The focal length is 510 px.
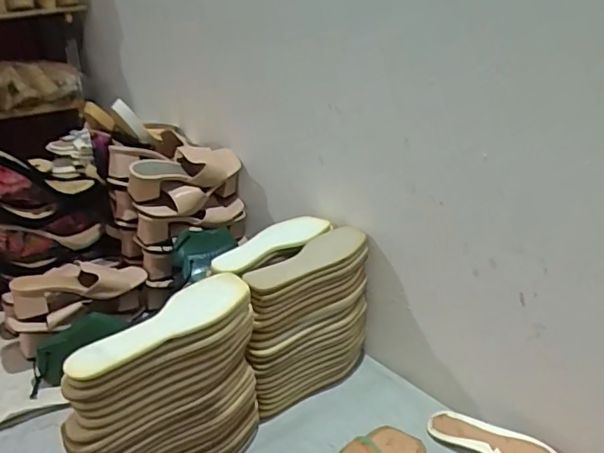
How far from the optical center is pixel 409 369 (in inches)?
34.64

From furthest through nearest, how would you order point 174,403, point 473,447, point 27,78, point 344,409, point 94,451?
point 27,78, point 344,409, point 473,447, point 174,403, point 94,451

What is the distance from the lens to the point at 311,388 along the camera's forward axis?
854 mm

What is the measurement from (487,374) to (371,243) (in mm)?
270

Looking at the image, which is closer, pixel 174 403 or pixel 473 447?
pixel 174 403

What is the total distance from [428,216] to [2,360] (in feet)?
2.529

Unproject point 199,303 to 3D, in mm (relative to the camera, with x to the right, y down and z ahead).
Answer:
(-130, 98, 651)

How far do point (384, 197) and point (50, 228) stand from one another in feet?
2.179

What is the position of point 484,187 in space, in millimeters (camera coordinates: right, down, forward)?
(243, -52, 684)

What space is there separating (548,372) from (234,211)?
26.88 inches

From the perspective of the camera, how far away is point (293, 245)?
2.823ft

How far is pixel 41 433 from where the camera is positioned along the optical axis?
29.99 inches

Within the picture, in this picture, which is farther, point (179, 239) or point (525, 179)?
point (179, 239)

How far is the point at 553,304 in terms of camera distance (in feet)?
2.121

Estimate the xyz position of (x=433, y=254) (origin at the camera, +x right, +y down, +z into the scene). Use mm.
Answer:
(202, 44, 787)

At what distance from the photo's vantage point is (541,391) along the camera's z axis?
2.254ft

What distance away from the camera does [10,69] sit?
1292mm

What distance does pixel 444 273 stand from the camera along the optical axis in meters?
0.772

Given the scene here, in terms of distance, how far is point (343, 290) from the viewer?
820mm

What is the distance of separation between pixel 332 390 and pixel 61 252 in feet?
2.064

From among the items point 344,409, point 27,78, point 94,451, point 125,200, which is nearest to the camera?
point 94,451

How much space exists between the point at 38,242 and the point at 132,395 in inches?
22.20

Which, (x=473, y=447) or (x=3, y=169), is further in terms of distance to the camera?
(x=3, y=169)
